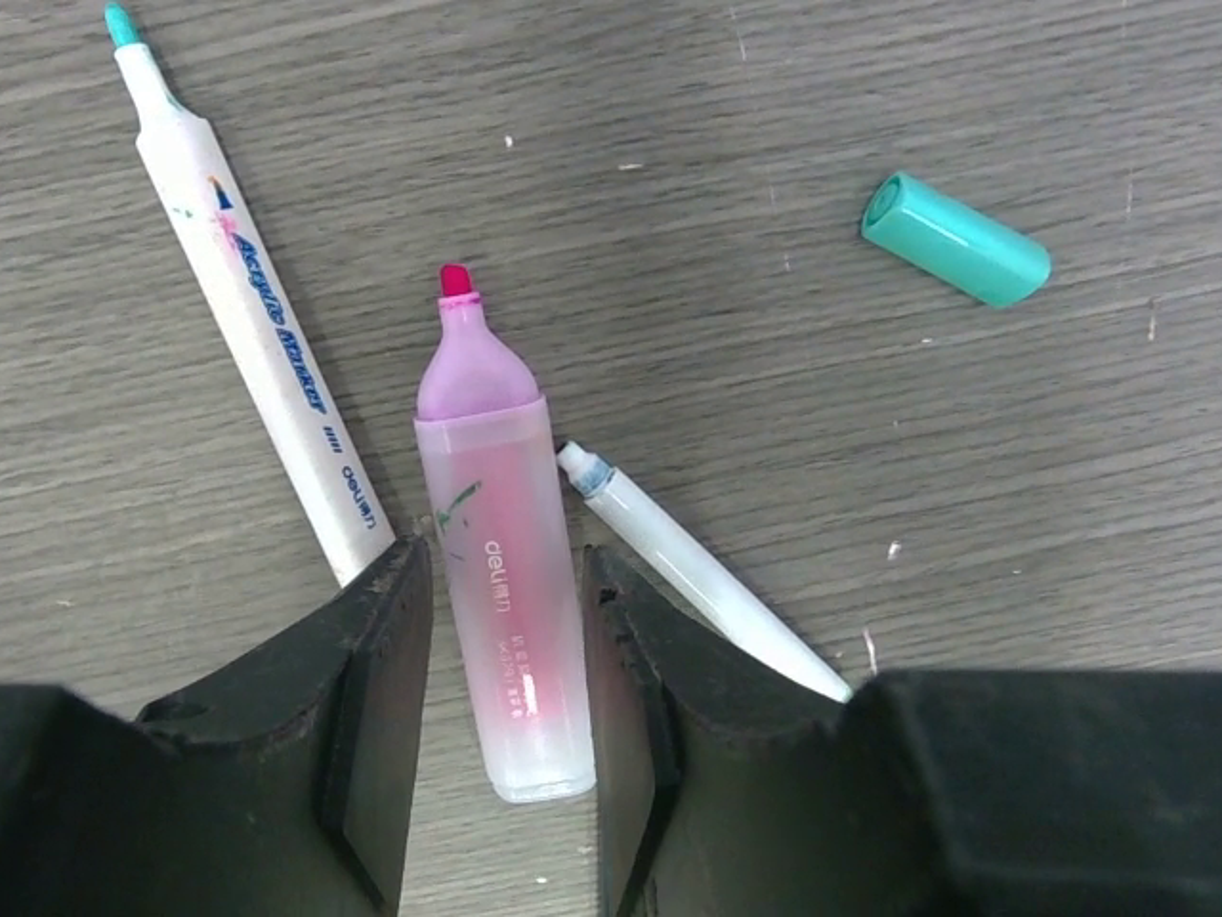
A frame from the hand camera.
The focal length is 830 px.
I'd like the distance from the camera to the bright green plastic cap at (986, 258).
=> Roughly 0.140 m.
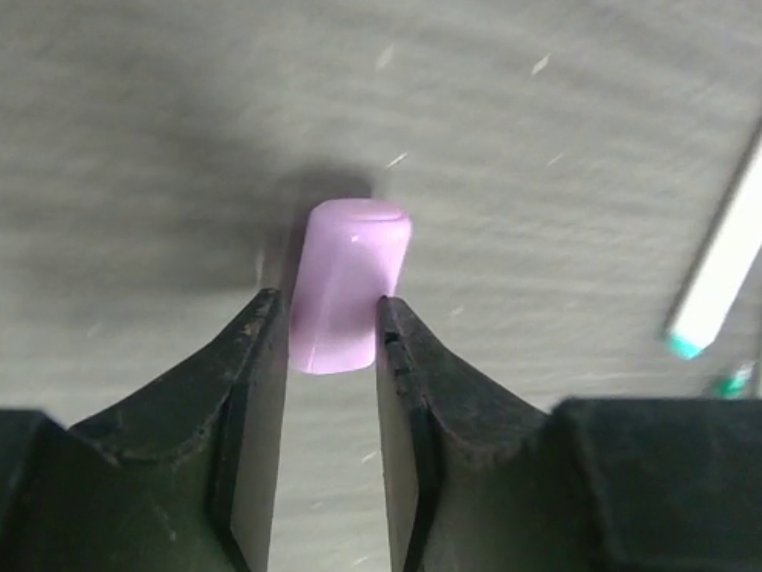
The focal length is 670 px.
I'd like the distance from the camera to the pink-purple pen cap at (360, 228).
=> Roughly 0.139 m.
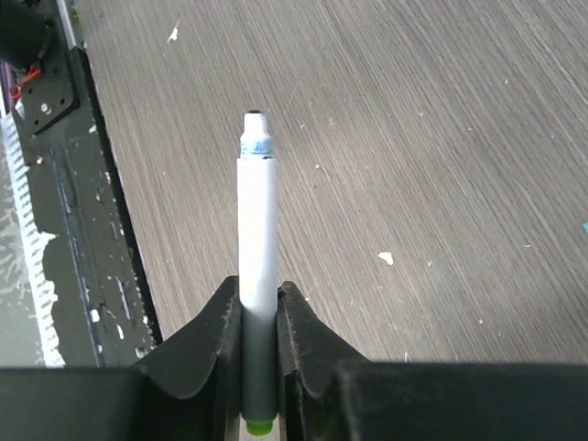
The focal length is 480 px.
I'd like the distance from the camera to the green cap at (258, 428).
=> Roughly 0.115 m.
